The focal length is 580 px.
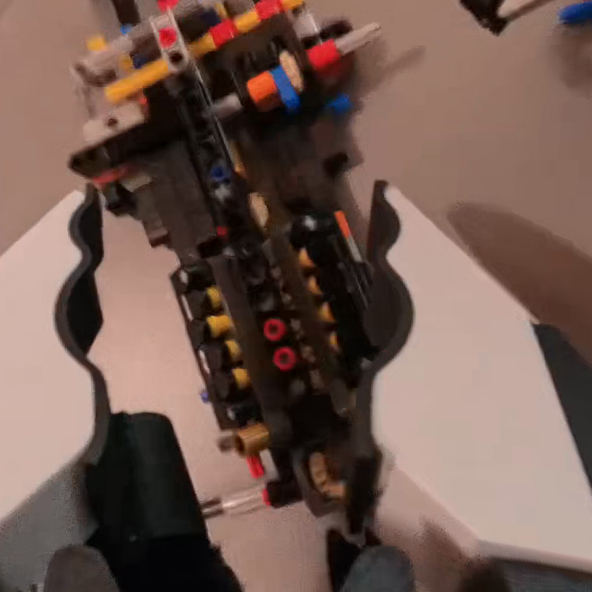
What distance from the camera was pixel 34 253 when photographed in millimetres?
102

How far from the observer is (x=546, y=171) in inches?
7.10

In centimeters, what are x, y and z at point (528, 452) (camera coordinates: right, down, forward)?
(2.7, 1.8, 7.6)

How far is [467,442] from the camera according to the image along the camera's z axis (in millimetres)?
76

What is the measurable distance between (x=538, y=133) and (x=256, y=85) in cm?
8.7

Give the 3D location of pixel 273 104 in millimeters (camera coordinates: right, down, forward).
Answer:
(-8, -61, 180)

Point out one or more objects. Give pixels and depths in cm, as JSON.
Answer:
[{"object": "lego assembly", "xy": [217, 194], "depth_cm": 15.8}]

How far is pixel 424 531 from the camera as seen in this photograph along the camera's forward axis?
70mm

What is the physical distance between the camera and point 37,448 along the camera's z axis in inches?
2.74

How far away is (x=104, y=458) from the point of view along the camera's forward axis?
0.07 meters

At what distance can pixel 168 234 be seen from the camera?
0.628ft

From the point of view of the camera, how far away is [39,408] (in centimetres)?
7.4
